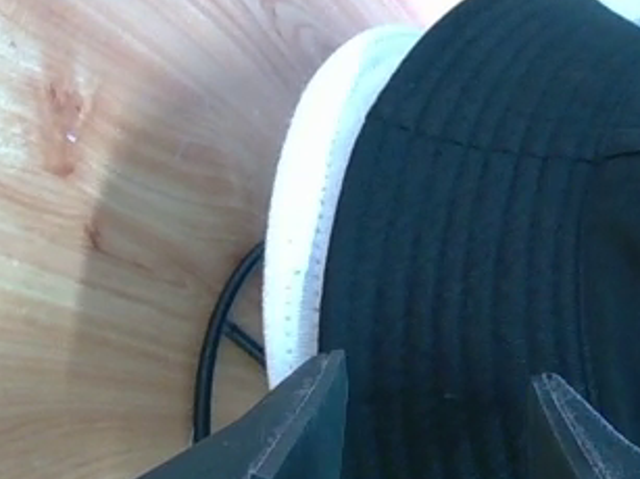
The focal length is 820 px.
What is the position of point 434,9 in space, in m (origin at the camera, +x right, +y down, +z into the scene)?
(0.063, -0.125, 0.446)

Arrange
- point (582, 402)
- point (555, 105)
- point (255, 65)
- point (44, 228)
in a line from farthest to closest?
point (255, 65), point (44, 228), point (555, 105), point (582, 402)

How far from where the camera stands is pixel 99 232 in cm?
23.4

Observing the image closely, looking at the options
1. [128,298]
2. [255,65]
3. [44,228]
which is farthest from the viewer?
[255,65]

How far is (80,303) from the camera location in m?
0.225

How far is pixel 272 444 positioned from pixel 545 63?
12.8 centimetres

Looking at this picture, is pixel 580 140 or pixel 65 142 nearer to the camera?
pixel 580 140

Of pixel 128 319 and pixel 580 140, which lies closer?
pixel 580 140

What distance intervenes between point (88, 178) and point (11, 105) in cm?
2.8

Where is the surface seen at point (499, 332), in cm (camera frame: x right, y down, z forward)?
(3.7, 1.9, 16.4)

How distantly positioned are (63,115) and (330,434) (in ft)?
0.441

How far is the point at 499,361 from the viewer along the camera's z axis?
0.163m

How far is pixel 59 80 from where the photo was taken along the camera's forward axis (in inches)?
9.03

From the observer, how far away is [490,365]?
0.537ft

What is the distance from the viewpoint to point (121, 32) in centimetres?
25.1

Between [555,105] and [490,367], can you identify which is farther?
[555,105]

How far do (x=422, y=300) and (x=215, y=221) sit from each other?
123 millimetres

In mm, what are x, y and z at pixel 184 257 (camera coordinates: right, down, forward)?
(-41, 6, 260)

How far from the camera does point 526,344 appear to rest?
163 mm

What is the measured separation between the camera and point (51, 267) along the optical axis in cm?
21.9

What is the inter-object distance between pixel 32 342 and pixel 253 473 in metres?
0.136

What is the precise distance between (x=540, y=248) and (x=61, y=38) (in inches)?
5.66

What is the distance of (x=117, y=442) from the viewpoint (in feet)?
0.752
